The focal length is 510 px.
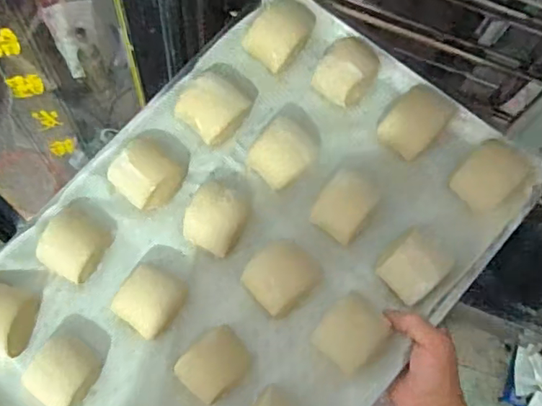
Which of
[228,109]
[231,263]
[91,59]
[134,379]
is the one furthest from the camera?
[91,59]

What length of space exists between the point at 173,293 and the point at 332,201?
194 mm

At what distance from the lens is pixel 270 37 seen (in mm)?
623

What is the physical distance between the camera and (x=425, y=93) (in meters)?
0.62

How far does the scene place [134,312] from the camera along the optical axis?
501mm

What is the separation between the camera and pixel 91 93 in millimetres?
1671

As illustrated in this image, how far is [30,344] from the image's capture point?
1.623ft

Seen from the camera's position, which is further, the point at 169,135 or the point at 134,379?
the point at 169,135

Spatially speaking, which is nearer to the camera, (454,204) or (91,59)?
(454,204)

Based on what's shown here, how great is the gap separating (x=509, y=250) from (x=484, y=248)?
3.187 feet

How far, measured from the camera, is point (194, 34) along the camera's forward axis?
29.63 inches

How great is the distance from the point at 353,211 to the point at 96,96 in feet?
4.33

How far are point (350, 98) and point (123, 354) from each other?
1.220 ft

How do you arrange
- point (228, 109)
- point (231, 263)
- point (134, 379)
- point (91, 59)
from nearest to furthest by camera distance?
point (134, 379) < point (231, 263) < point (228, 109) < point (91, 59)

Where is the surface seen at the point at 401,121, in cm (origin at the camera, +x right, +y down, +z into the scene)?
(14.2, -8.5, 60.9)

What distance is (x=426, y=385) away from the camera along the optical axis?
490mm

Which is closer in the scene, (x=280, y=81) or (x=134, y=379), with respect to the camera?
(x=134, y=379)

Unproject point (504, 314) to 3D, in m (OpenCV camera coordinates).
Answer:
(0.635, 0.318, 1.433)

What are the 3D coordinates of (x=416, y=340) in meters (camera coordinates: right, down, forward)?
(0.143, 0.139, 0.505)

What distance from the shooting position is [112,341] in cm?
50.7

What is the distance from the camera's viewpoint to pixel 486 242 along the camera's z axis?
0.56m

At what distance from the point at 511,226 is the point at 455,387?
0.604 ft

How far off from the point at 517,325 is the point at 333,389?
1.10m
